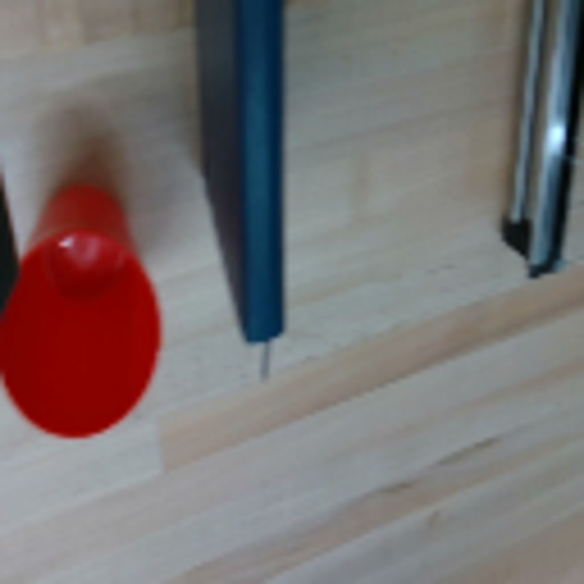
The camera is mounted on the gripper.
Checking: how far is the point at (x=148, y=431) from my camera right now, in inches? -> The depth is 15.7 in.
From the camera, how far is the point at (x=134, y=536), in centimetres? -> I'd say 42.0 cm.
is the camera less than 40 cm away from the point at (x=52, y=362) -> yes
